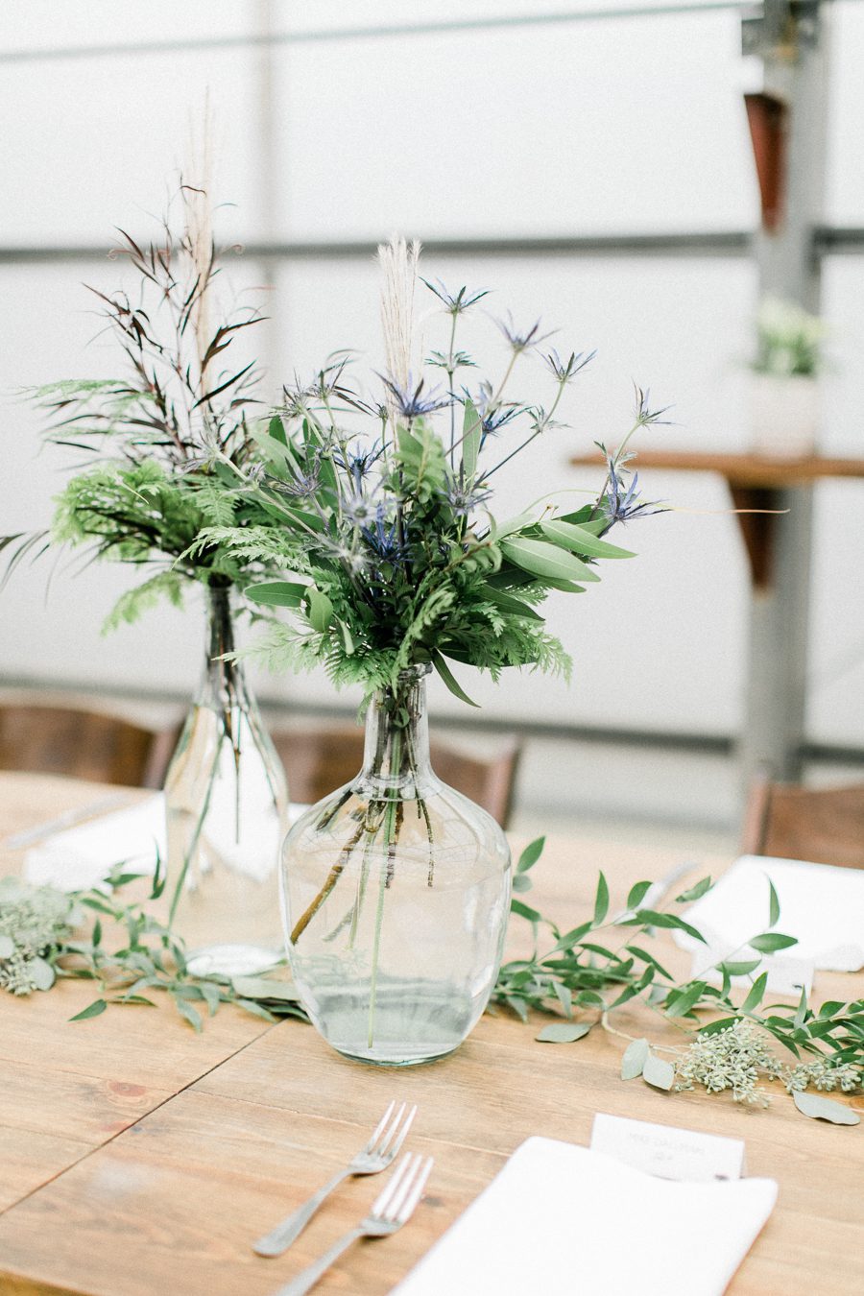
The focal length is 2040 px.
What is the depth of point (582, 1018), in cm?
153.2
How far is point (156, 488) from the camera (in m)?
1.496
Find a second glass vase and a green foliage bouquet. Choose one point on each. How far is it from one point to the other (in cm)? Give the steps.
Second glass vase: pixel (223, 817), depth ≈ 160.0 cm
Green foliage bouquet: pixel (415, 512), depth ≈ 137.2 cm
Offset across the image ≈ 27.0 cm
Depth offset = 160.0 - 137.2 = 22.8 cm
Total distance = √(offset across the image² + depth offset²) = √(27.0² + 22.8²) = 35.3 cm
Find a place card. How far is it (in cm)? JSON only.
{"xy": [667, 1150], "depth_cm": 130.9}
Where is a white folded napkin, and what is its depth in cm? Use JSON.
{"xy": [137, 847], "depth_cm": 196.5}
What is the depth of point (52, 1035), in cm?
150.5
